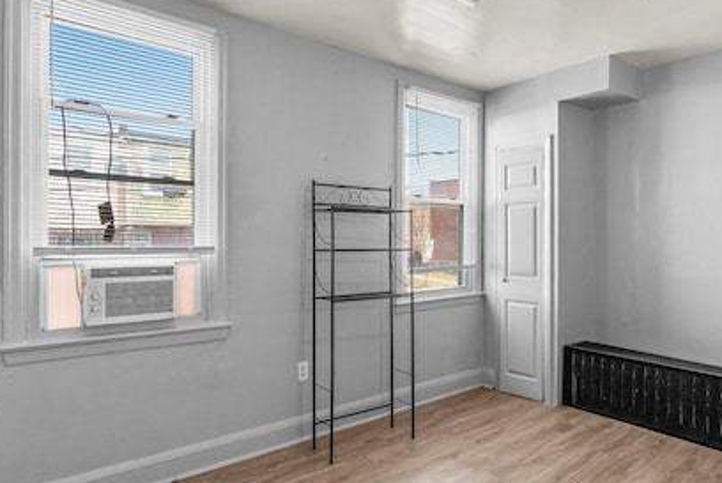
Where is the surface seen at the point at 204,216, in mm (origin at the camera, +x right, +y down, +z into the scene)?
(-847, -139, 2963)

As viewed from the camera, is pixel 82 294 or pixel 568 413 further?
pixel 568 413

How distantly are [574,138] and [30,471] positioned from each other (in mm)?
3846

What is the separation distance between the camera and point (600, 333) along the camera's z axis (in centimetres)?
390

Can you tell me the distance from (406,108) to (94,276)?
7.63 feet

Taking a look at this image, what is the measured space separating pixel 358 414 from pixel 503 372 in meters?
1.34

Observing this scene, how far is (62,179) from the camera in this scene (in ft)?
8.48

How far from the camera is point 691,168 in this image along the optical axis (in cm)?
333

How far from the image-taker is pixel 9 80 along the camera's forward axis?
7.96ft

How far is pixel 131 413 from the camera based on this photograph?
2729mm

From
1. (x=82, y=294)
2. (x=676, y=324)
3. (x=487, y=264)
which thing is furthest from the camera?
(x=487, y=264)

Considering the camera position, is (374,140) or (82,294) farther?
(374,140)

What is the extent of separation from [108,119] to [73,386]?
4.23ft

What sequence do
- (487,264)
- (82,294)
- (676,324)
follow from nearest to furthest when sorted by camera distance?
(82,294)
(676,324)
(487,264)

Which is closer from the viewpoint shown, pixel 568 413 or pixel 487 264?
pixel 568 413

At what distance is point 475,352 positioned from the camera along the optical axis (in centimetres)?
424

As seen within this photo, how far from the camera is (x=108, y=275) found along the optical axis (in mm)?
2630

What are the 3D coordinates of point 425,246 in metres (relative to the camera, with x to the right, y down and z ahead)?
(0.53, 0.04, 4.02)

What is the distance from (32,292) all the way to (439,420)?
2493 mm

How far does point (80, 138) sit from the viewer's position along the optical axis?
262 cm

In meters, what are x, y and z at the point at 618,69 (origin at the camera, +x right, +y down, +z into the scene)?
(1.84, -1.22, 3.40)

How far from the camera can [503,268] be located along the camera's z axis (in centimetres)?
410

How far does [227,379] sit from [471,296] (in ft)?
6.81
